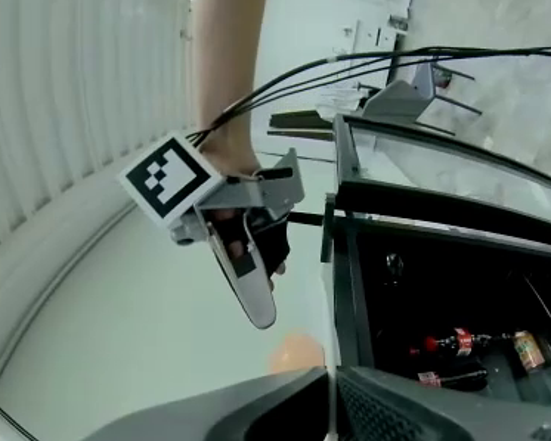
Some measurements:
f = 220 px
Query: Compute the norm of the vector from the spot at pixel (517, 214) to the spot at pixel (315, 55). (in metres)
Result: 4.16 metres.
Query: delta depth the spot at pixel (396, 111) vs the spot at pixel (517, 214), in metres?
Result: 1.14 metres.
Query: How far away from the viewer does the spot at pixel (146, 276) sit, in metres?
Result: 1.24 metres.
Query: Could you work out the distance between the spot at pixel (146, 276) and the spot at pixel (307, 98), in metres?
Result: 3.68 metres.
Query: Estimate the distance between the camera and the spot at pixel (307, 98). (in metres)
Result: 3.71 metres.
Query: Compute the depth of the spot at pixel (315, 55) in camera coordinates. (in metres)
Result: 3.37 metres.
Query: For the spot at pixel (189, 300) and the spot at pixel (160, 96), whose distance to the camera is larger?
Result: The spot at pixel (160, 96).
